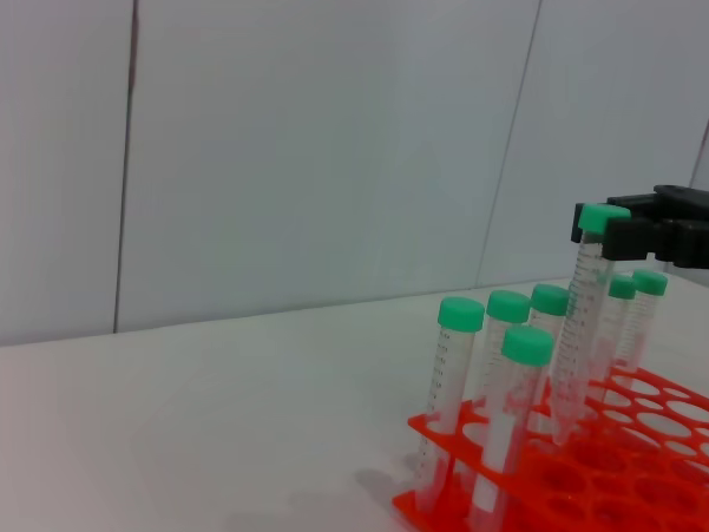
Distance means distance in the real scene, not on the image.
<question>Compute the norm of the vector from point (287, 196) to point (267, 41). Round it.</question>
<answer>Around 5 in</answer>
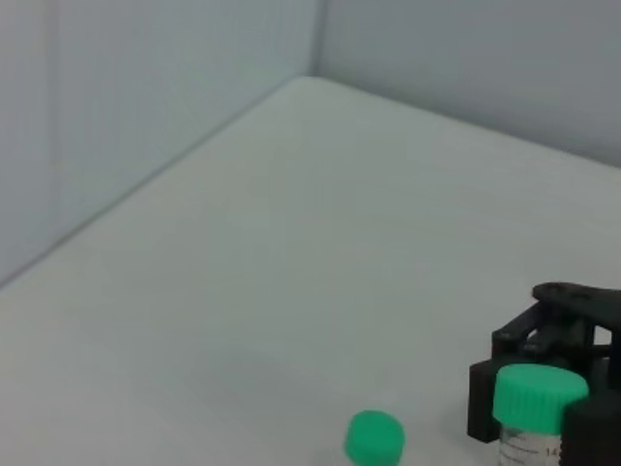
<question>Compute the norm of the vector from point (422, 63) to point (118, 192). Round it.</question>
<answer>Around 13 in</answer>
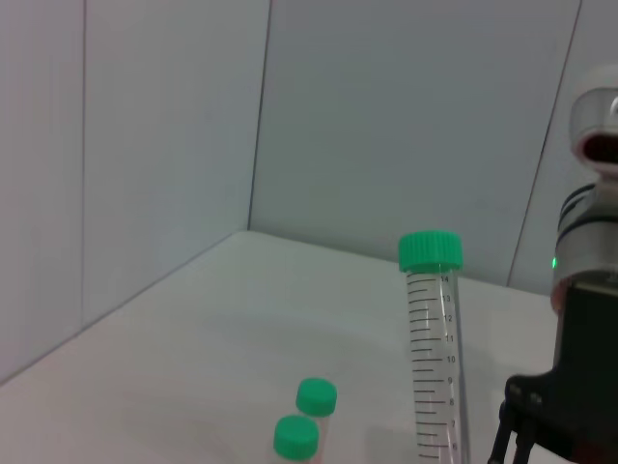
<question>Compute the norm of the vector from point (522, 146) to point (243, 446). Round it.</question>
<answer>Around 21 in</answer>
